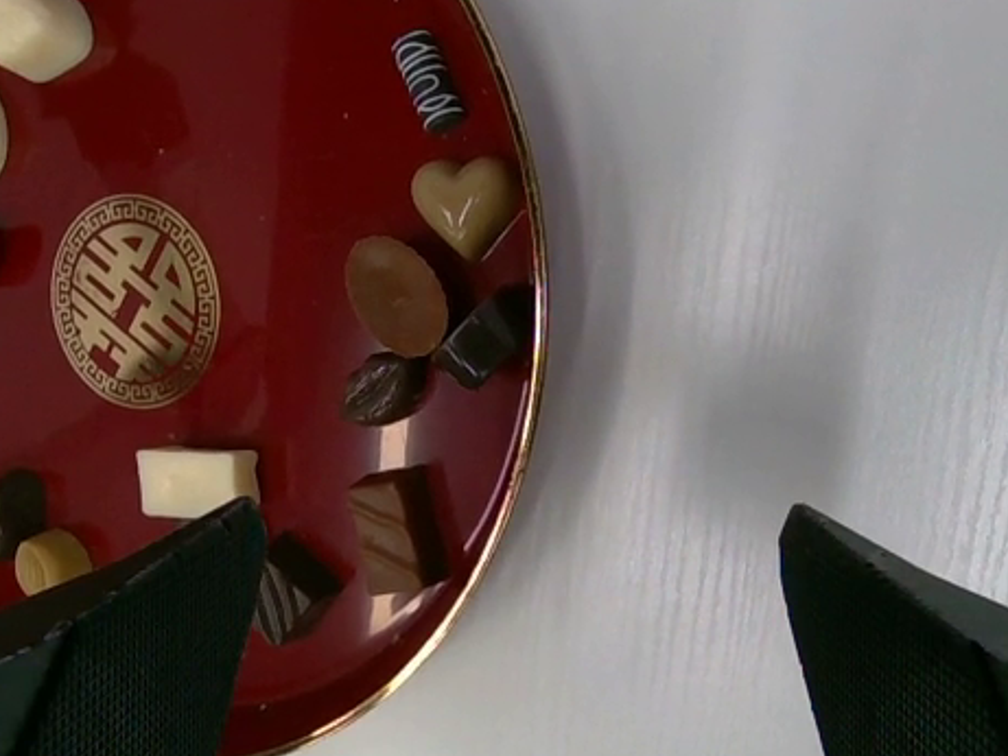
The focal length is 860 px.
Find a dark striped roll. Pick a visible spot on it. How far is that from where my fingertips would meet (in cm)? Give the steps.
Where the fingertips would meet: pixel (518, 524), depth ≈ 14.9 cm
Dark striped roll: pixel (423, 66), depth ≈ 22.8 cm
Ahead = object depth - fingertip depth = 22.8 - 14.9 = 7.9 cm
Right of the fingertips ≈ -2.7 cm
Down from the fingertips ≈ -11.2 cm
Distance = √(ahead² + right² + down²) = √(7.9² + (-2.7)² + (-11.2)²) = 14.0 cm
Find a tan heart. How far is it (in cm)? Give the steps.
Location: (466, 204)
Opposite edges: (434, 162), (503, 231)
Size in the image = √((503 - 434)² + (231 - 162)²) = 98 px
Real size ≈ 2.6 cm
Depth = focal length × real size / size in the image = 860 × 2.6 / 98 = 22.8 cm
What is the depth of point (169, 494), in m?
0.266
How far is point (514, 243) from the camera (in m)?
0.232
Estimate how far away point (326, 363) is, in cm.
25.9
